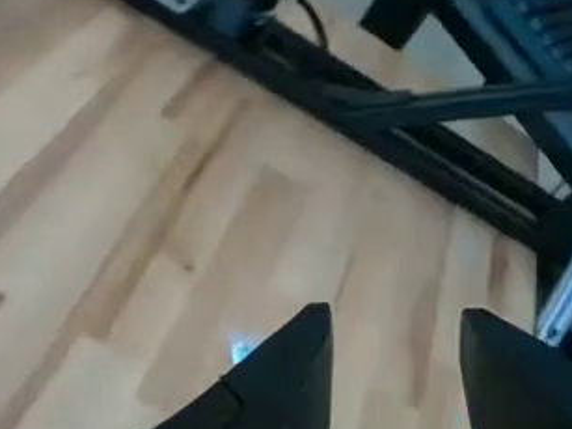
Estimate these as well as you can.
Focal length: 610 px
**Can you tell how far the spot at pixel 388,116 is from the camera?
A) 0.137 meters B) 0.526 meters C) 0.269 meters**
B

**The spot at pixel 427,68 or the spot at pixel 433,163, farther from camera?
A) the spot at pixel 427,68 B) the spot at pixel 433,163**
A

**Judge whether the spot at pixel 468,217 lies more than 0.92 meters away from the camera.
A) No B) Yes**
A

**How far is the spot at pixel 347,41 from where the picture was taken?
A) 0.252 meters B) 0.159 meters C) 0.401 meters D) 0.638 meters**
D

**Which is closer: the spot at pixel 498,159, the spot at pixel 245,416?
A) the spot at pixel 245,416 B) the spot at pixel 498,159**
A

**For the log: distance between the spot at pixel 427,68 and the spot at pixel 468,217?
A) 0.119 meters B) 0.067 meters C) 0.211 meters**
C

